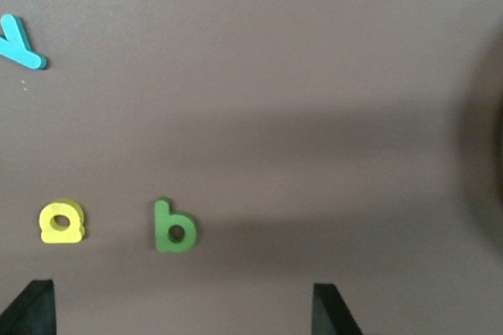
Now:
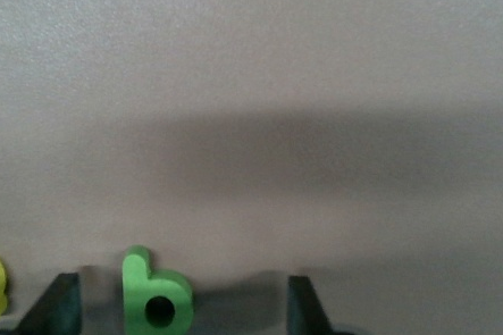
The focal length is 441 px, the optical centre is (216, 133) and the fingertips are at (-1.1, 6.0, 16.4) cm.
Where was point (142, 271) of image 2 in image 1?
[166, 210]
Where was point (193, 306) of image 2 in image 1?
[198, 230]
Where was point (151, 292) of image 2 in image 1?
[171, 222]
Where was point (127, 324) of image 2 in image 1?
[158, 240]
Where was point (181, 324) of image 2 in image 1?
[189, 241]
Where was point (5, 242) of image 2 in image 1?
[84, 194]
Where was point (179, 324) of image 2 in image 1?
[189, 241]
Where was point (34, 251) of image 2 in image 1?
[102, 199]
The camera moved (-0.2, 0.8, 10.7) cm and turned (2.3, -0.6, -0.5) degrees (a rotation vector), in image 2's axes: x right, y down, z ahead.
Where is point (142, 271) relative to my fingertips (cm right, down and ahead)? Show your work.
Same point in image 1: (166, 210)
Lens distortion: small
Corrected for the turn = (166, 210) rotated by (-2.3, 0.6, 0.5) degrees = (170, 228)
Parallax in y = 228 - 271 = -43 px
Pixels from centre = 228 - 133 = 95 px
Depth = (focal length * move down - pixels from centre * move ahead) / parallax = (441 * 0.8 - 95 * 10.7) / (-43) = (352.8 - 1016.5) / (-43) = -663.7 / (-43) = 15.4 cm
Right of the camera = (x - centre x) * depth / focal length = (142 - 216) * 15.4 / 441 = -2.6 cm
Down from the camera = (y - centre y) * depth / focal length = (271 - 133) * 15.4 / 441 = 4.8 cm
From the fingertips = (right, down, depth) - fingertips = (-2.6, 4.8, 15.4) - (-1.1, 6.0, 16.4) = (-1.5, -1.2, -1.0) cm
Between the fingers? maybe
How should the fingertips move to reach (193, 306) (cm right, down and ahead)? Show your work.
Same point in image 1: (198, 230)
Lens distortion: small
Corrected for the turn = (198, 230) rotated by (-2.3, 0.6, 0.5) degrees = (202, 249)
Parallax in y = 249 - 306 = -57 px
Pixels from centre = 249 - 133 = 116 px
Depth = (focal length * move down - pixels from centre * move ahead) / parallax = (441 * 0.8 - 116 * 10.7) / (-57) = (352.8 - 1241.2) / (-57) = -888.4 / (-57) = 15.6 cm
Right of the camera = (x - centre x) * depth / focal length = (193 - 216) * 15.6 / 441 = -0.8 cm
Down from the camera = (y - centre y) * depth / focal length = (306 - 133) * 15.6 / 441 = 6.1 cm
From the fingertips = (right, down, depth) - fingertips = (-0.8, 6.1, 15.6) - (-1.1, 6.0, 16.4) = (0.3, 0.1, -0.8) cm
Between the fingers? yes
